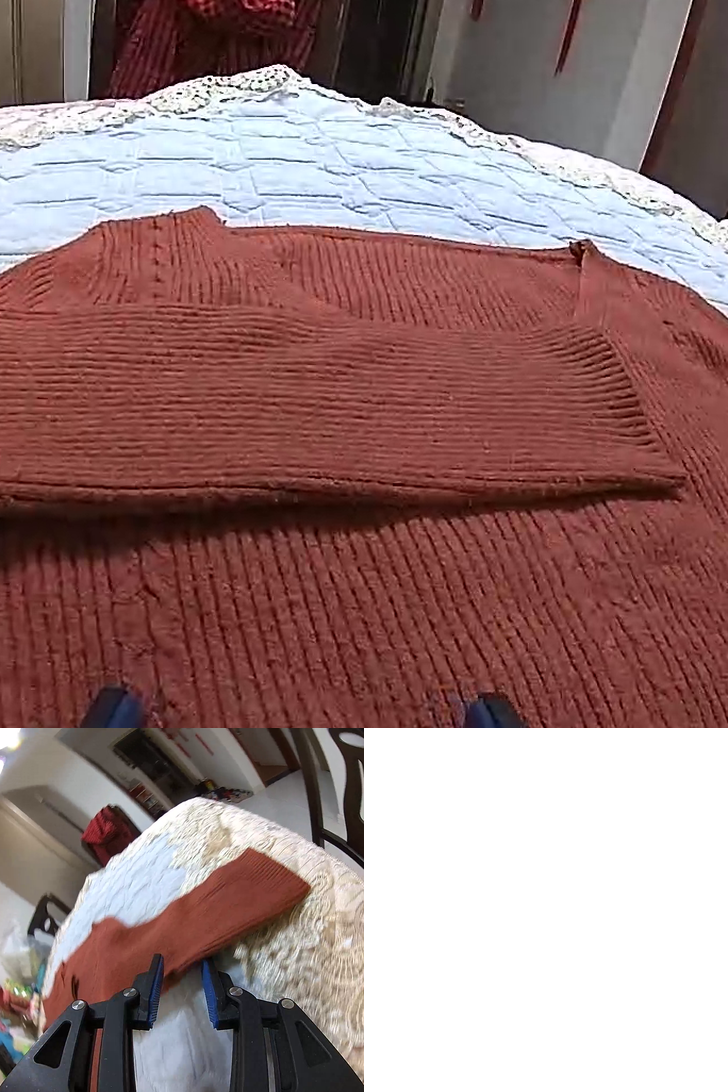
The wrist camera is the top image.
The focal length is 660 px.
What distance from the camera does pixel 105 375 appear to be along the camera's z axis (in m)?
0.17

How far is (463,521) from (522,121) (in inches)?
114.47

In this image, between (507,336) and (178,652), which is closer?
(178,652)

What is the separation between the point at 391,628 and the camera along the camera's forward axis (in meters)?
0.13

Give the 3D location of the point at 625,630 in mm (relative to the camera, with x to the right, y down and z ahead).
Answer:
(64, 60, 139)

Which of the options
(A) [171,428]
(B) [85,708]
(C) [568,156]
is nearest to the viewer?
(B) [85,708]

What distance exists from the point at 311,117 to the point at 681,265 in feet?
0.91

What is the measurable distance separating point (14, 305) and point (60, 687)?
0.486 feet

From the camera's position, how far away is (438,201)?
1.191 ft

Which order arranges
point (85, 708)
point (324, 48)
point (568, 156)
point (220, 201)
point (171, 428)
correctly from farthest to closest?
point (324, 48), point (568, 156), point (220, 201), point (171, 428), point (85, 708)

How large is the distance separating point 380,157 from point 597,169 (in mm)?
253

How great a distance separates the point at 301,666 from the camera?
0.11m

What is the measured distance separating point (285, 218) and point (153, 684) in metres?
0.24

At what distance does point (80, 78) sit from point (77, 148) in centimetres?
72.9

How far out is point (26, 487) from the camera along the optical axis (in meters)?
0.12

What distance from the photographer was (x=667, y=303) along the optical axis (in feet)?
1.00

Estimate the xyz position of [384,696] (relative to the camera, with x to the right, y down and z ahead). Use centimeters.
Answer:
(0.5, 6.1, 11.1)

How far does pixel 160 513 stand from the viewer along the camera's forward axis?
0.451ft

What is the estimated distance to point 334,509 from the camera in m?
0.15

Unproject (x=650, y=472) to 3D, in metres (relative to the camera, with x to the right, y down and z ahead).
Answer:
(0.090, 0.030, 0.190)

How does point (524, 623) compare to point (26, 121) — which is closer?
point (524, 623)

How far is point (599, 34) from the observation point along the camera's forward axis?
219.3cm

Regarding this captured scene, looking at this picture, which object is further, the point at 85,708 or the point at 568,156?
the point at 568,156
